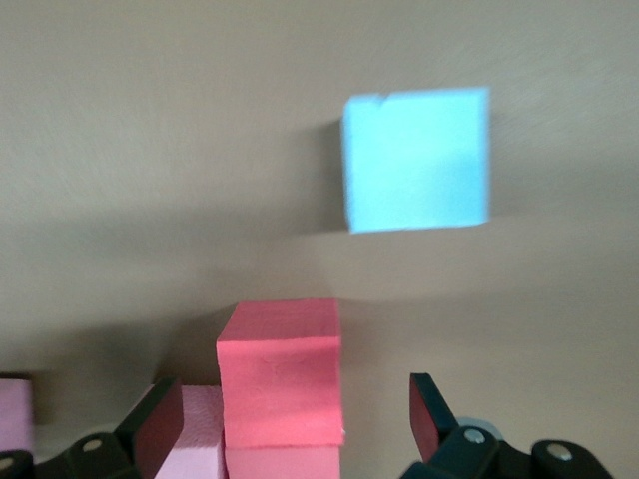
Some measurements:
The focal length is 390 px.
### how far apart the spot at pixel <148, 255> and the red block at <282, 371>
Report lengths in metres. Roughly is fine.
0.11

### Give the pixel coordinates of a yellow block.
yellow block not visible

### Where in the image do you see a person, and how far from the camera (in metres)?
not visible

